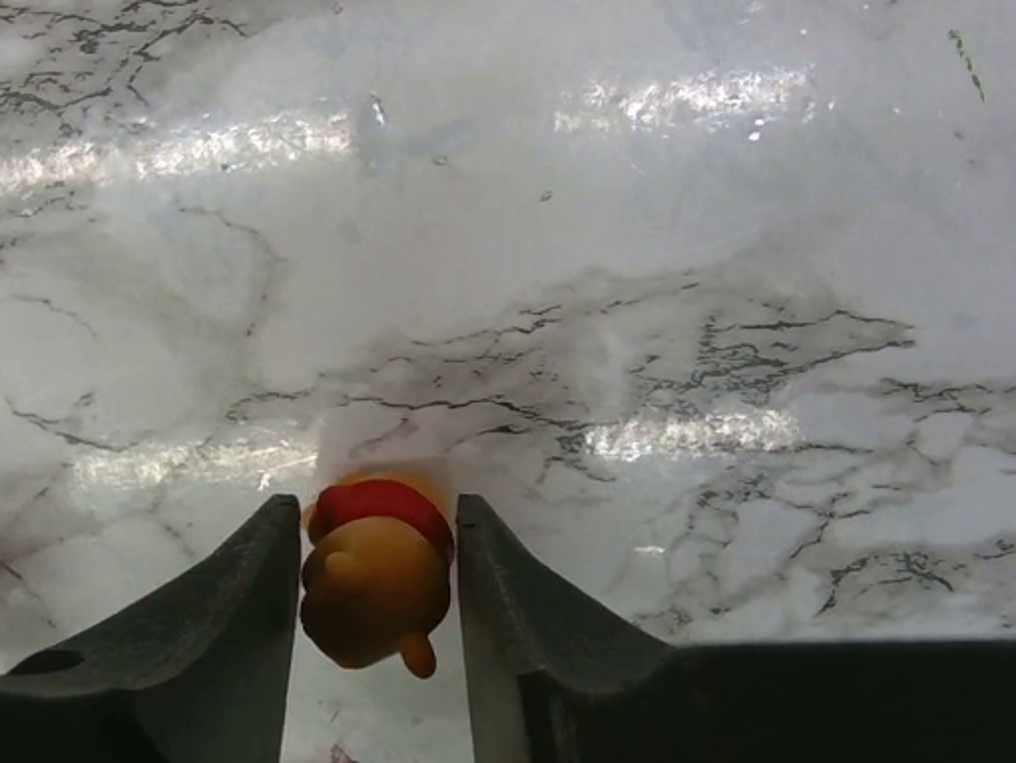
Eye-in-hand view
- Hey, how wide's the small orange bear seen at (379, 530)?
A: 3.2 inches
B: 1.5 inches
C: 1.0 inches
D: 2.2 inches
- C
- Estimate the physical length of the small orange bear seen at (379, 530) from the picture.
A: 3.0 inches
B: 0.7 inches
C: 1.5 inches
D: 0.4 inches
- C
